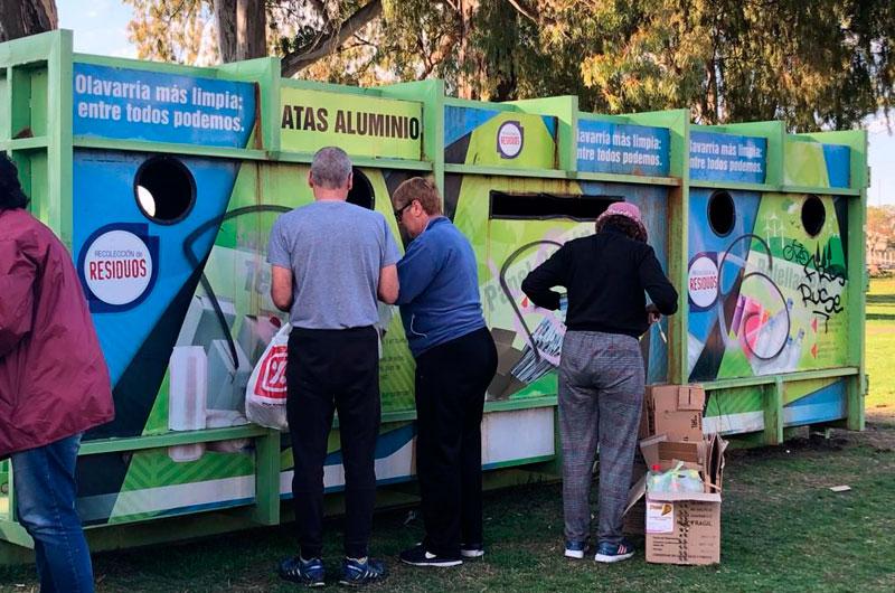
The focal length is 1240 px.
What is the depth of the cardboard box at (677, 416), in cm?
641.0
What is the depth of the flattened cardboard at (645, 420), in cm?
646.5
